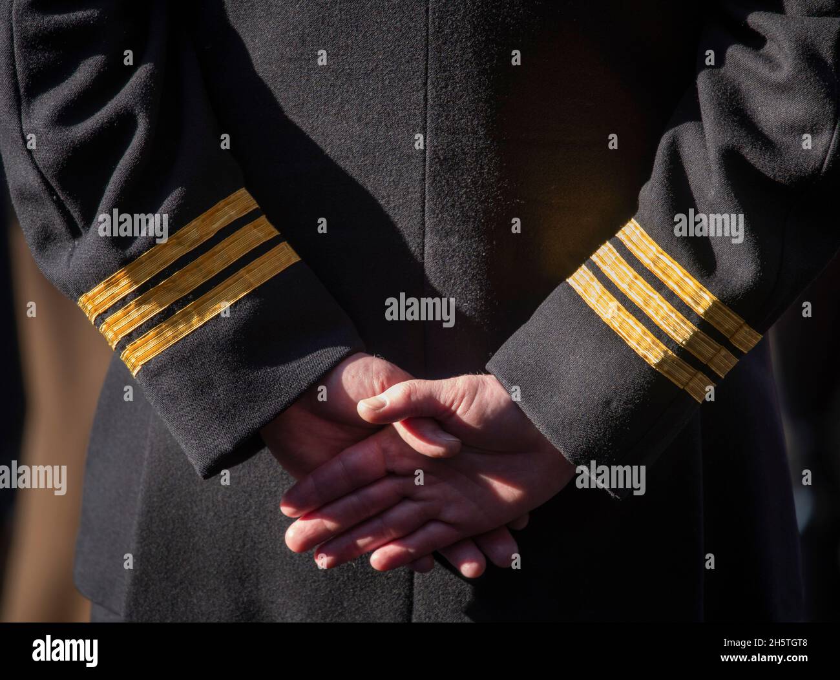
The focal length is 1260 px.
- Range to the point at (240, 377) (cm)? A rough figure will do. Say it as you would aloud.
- eighty centimetres
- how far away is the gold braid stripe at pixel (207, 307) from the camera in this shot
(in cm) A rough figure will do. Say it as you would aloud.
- eighty-one centimetres
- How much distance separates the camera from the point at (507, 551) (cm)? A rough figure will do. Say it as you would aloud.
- eighty-three centimetres
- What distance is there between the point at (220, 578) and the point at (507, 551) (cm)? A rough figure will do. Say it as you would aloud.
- twenty centimetres
